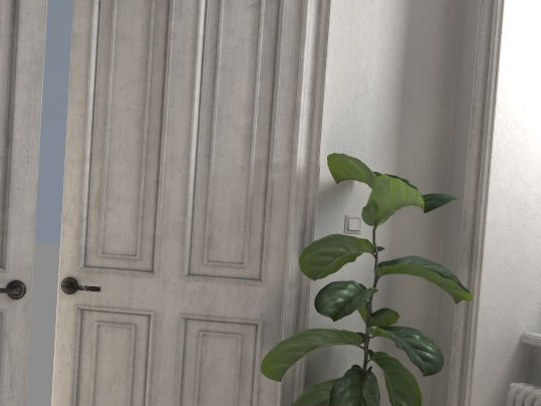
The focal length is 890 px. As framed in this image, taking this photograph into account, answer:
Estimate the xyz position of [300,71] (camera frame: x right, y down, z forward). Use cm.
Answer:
(13, -56, 388)

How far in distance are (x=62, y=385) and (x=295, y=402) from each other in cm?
111

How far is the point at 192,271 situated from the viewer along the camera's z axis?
3948 millimetres

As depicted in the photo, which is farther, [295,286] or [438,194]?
[295,286]

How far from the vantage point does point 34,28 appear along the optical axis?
3.62 meters

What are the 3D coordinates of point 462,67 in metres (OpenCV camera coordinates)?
(0.83, -0.58, 4.03)

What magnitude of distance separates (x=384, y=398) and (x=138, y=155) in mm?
1554

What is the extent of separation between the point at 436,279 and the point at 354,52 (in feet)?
3.51

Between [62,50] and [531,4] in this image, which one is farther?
[62,50]

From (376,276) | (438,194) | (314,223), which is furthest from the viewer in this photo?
(314,223)

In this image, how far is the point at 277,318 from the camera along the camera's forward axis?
387cm

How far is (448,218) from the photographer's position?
13.2ft

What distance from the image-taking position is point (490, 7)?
3.80 m

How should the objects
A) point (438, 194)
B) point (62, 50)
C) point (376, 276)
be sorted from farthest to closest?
1. point (62, 50)
2. point (376, 276)
3. point (438, 194)

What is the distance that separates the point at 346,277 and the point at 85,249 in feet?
3.89

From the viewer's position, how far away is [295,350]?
362cm

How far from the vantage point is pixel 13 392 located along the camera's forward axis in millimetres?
3571

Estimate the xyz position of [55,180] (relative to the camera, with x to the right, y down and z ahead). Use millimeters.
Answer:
(-10668, -1135, 43831)

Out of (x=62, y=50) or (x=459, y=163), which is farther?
(x=62, y=50)

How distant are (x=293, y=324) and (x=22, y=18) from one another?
1700 millimetres

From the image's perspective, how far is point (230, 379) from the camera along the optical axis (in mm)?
3905

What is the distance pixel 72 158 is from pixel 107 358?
92 cm

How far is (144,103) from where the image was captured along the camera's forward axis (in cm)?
401
